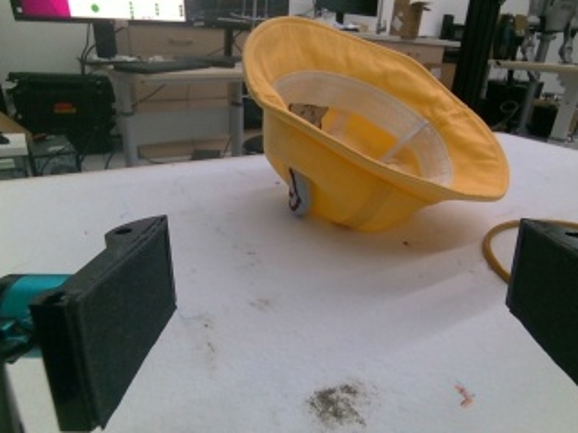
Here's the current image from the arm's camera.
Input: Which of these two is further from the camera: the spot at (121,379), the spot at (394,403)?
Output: the spot at (394,403)
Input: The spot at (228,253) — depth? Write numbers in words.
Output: twenty-seven centimetres
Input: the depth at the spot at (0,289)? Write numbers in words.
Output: seven centimetres
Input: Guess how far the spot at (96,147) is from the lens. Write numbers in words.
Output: two hundred forty-nine centimetres
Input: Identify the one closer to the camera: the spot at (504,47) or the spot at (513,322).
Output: the spot at (513,322)
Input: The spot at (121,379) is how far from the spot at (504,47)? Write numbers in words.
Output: three hundred forty-one centimetres
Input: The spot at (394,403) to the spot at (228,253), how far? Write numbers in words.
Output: fifteen centimetres
